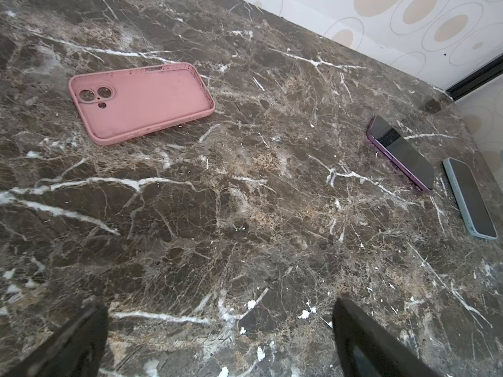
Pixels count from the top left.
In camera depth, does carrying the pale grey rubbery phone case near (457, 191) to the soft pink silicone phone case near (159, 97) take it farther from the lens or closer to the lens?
closer
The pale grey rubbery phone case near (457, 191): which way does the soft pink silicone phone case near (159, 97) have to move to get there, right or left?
right
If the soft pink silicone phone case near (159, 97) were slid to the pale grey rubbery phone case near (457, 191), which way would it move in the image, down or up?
down
